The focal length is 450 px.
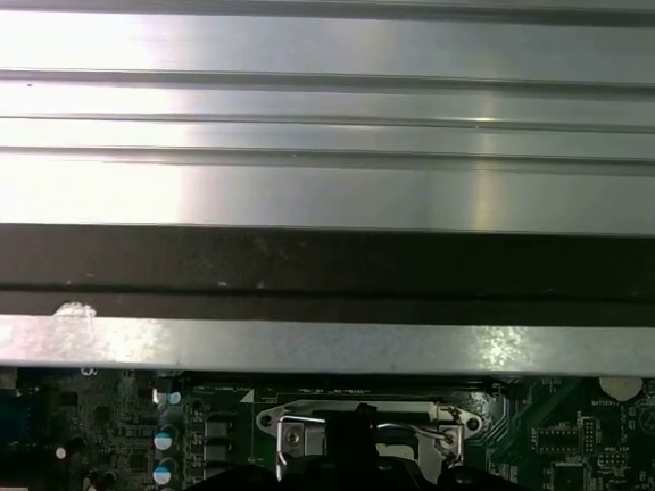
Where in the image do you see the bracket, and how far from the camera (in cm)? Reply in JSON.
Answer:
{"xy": [300, 422], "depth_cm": 20.1}

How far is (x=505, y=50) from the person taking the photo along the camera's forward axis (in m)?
0.240

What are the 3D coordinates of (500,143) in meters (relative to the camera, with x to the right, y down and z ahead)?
(0.091, -0.054, 0.240)

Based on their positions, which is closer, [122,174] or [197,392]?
[197,392]

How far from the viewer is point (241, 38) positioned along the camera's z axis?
0.768ft

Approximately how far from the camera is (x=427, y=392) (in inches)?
7.97

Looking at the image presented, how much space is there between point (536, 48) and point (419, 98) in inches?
2.61

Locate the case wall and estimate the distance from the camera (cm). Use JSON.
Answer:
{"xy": [322, 150], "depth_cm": 24.0}

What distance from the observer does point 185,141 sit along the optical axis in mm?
238

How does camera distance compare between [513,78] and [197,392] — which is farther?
[513,78]

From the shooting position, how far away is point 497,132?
0.792ft

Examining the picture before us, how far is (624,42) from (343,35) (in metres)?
0.147

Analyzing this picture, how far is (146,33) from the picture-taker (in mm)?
234

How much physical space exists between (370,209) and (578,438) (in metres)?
0.148

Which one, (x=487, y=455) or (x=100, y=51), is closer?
(x=487, y=455)

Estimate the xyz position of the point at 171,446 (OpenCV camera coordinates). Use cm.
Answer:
(-7.2, 9.2, 20.1)

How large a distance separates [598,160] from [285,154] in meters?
0.166

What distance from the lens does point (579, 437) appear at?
208mm

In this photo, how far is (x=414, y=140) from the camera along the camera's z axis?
0.789 ft
